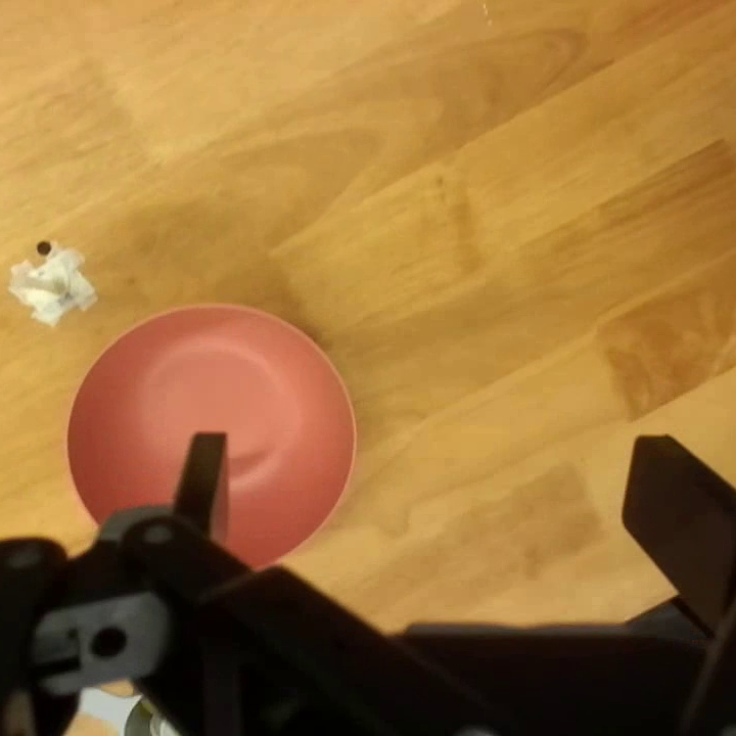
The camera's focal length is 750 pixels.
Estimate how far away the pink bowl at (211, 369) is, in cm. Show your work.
Actual span ≈ 16.8 cm
Edge pixels: (79, 388), (352, 465)
Apparent span = √((352 - 79)² + (465 - 388)²) = 284 px
Distance from the camera = focal length · actual span / apparent span = 750 · 16.8 / 284 = 44.4 cm
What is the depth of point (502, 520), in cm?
54.0
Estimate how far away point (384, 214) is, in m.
0.48
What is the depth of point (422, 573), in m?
0.54
